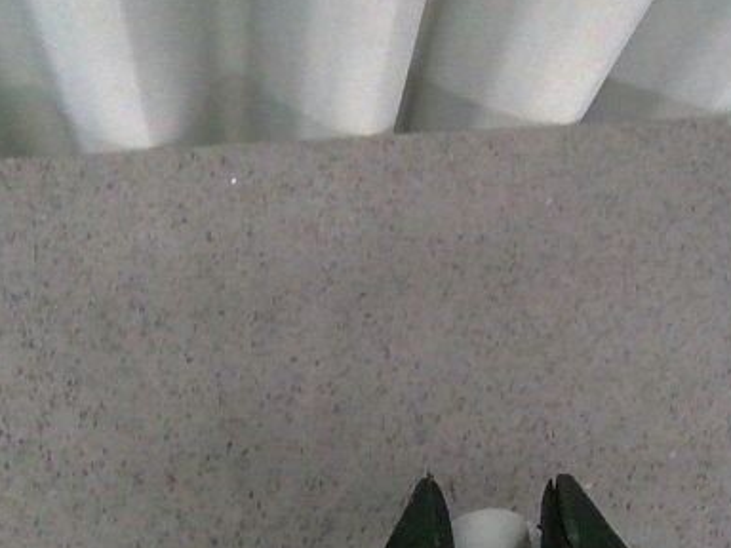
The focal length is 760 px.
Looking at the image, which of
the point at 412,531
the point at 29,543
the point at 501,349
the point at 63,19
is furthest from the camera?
the point at 501,349

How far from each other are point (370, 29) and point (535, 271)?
0.147m

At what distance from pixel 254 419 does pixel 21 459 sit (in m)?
0.095

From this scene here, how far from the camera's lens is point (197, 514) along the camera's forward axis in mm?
313

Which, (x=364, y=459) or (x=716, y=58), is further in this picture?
(x=716, y=58)

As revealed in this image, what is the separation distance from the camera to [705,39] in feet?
1.452

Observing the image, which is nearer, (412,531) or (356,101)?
(412,531)

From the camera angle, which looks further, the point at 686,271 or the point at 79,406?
the point at 686,271

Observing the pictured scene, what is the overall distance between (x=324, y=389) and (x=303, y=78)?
0.521 feet

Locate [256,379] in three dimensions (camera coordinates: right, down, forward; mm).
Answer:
(-49, 48, 348)

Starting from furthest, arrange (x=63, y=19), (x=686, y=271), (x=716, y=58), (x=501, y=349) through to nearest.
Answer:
(x=716, y=58) > (x=686, y=271) > (x=501, y=349) > (x=63, y=19)

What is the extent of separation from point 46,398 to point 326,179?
0.573 feet

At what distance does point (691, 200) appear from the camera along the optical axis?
43.6 centimetres

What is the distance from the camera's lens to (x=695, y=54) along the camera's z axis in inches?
17.81

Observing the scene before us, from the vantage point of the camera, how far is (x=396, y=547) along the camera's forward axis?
0.266 feet

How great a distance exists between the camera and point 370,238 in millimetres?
396

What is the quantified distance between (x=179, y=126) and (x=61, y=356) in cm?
13.4

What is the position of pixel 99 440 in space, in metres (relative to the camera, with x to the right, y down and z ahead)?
(-0.112, 0.071, 0.324)

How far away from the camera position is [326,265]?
0.384m

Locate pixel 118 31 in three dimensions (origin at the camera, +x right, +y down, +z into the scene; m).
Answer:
(-0.099, -0.098, 0.324)

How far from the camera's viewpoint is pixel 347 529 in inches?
12.49

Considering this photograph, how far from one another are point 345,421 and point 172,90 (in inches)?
7.04

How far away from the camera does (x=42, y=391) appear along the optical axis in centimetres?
33.3
